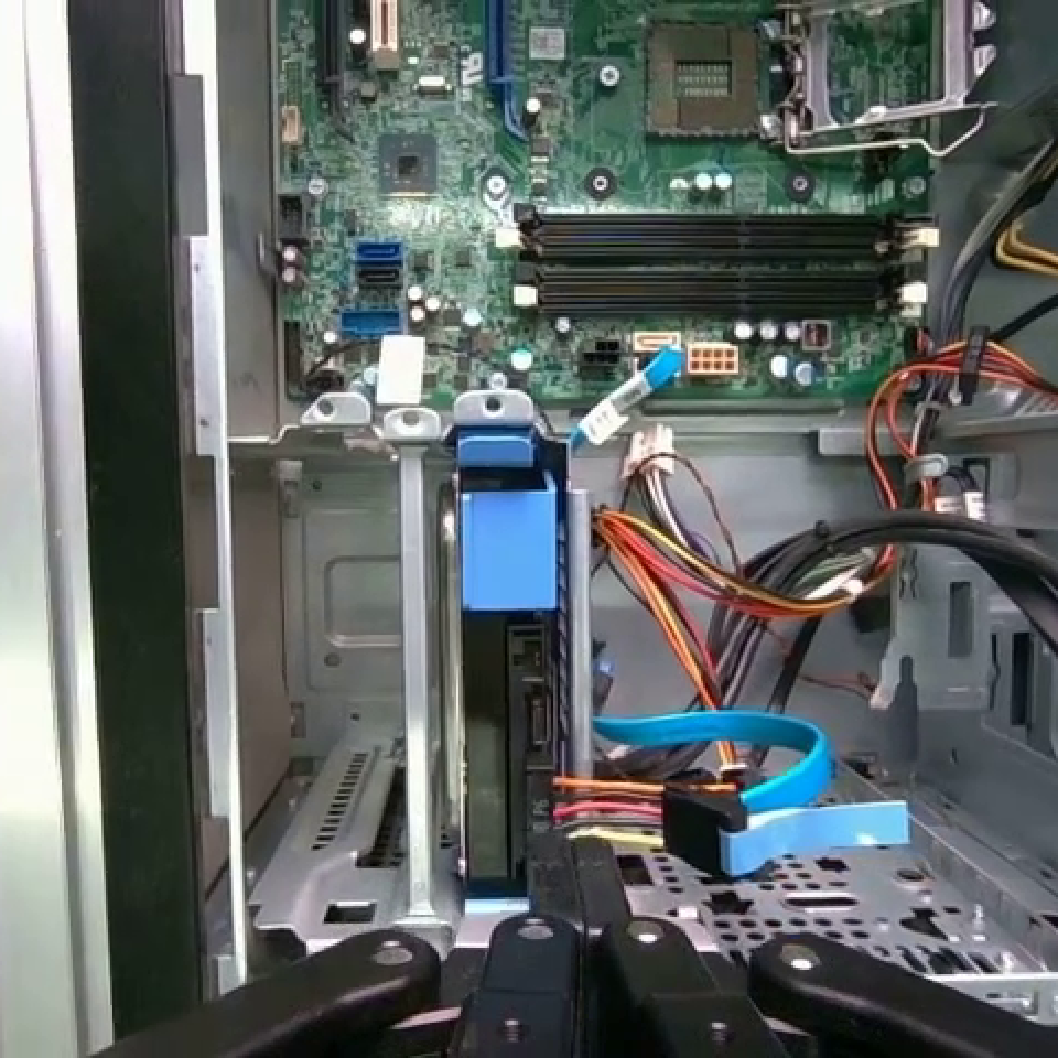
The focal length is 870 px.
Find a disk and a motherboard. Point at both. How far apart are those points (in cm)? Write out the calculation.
Disk: pixel (505, 684), depth ≈ 19.9 cm
Motherboard: pixel (677, 133), depth ≈ 32.2 cm
Difference across the image ≈ 19.5 cm
Depth difference = 32.2 − 19.9 = 12.3 cm
Total distance = √(difference across the image² + depth difference²) = √(19.5² + 12.3²) = 23.1 cm
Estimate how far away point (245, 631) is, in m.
0.282
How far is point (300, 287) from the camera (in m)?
0.323
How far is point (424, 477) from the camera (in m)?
0.199
